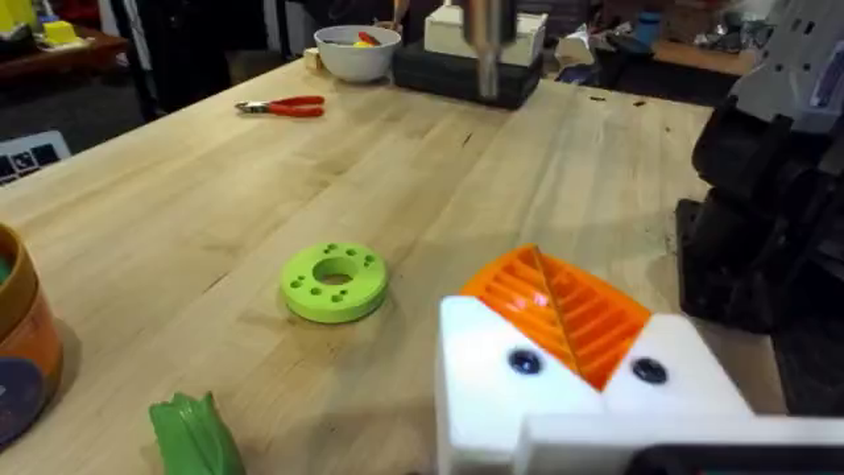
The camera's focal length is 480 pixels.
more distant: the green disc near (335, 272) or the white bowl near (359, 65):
the white bowl
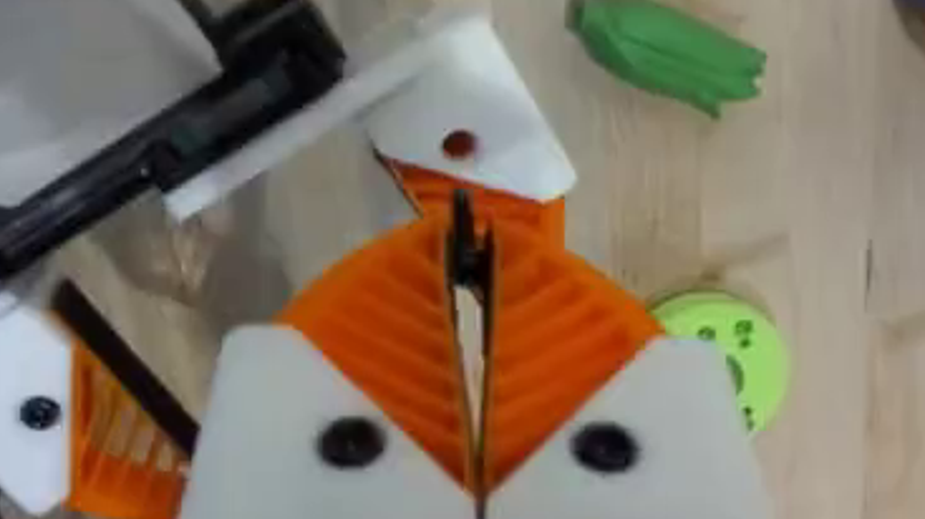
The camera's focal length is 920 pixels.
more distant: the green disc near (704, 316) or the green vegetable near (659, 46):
the green disc
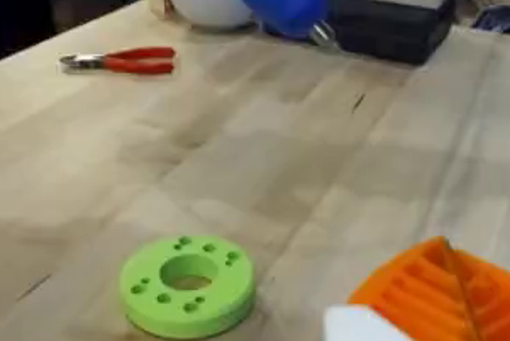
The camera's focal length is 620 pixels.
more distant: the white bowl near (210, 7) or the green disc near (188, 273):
the white bowl
